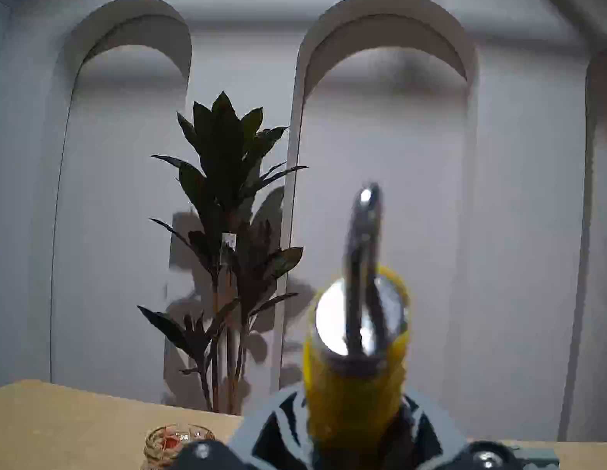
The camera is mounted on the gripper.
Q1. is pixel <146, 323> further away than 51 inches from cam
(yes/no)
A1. yes

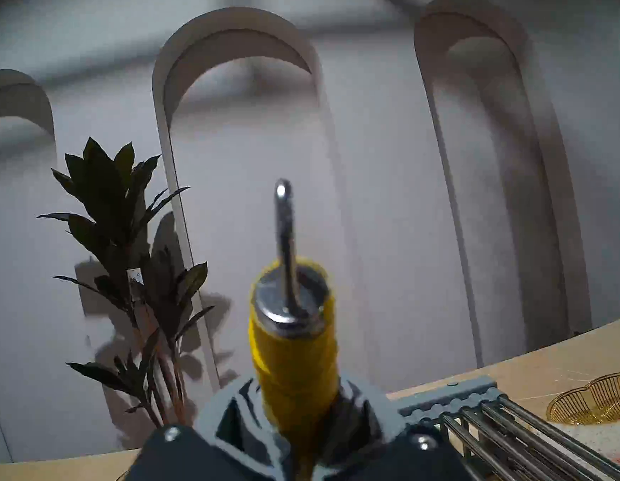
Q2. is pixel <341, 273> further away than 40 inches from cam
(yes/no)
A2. yes

